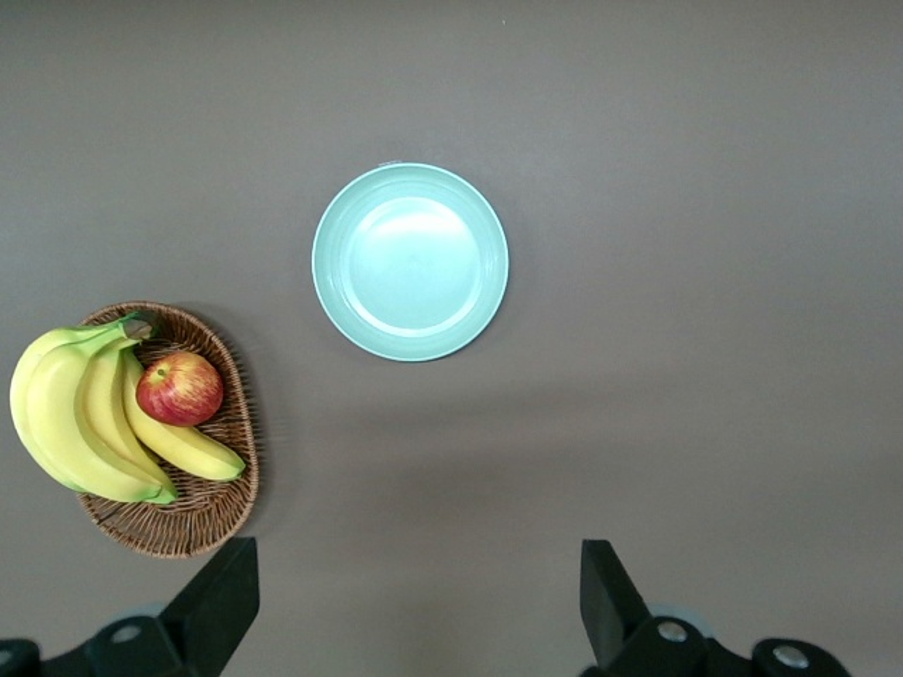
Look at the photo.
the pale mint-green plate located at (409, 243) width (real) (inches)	7.9
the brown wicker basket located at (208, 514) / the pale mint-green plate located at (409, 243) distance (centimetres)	37.2
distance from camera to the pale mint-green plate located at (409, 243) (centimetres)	56.6
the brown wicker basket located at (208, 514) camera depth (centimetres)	60.2
